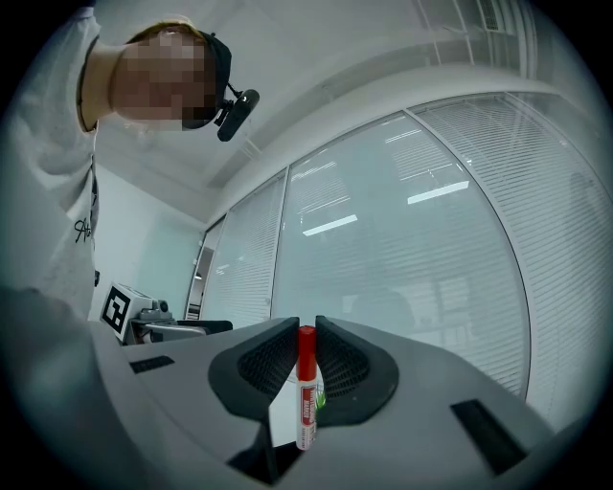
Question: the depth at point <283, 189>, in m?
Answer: 1.13

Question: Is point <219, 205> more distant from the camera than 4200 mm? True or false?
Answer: false

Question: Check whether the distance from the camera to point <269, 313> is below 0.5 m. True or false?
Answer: false

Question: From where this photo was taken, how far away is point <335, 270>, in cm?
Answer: 62

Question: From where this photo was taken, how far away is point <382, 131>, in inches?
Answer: 30

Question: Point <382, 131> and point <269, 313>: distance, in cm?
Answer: 135

